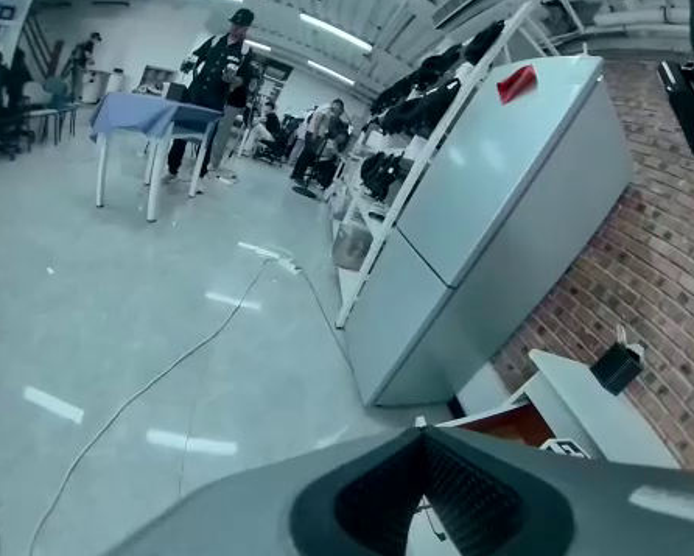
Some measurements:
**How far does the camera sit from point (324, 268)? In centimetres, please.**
194

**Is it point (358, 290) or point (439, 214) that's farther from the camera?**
point (358, 290)

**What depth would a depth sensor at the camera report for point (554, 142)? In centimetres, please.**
44

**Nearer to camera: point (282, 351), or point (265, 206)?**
point (282, 351)

